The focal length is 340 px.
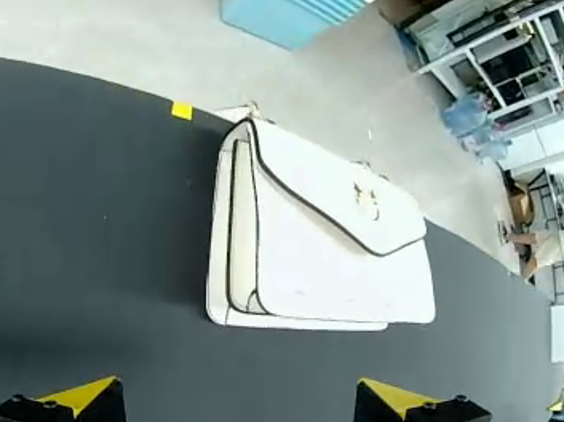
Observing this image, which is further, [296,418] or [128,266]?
[296,418]

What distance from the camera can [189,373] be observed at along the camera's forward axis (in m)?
0.194

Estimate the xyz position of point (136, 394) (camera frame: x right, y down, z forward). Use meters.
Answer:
(-0.087, 0.109, 0.169)

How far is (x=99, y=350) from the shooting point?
16.5cm

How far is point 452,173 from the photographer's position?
2.841 m

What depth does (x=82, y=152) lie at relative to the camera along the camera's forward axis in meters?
0.195

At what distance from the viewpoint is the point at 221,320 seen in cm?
21.3

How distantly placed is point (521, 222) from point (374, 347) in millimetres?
5788

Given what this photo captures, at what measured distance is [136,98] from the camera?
233 mm

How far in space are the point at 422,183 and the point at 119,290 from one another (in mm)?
2418

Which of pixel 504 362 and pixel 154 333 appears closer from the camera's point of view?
pixel 154 333

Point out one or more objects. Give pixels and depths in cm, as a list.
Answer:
- bag [318,230]: 20.9 cm

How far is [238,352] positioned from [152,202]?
4.75 inches

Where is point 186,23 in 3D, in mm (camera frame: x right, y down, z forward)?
(-401, -888, 1351)

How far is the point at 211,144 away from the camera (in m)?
0.260

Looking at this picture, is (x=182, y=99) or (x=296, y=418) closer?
(x=296, y=418)

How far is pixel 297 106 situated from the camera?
1624 mm

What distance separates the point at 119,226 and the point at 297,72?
1.720m
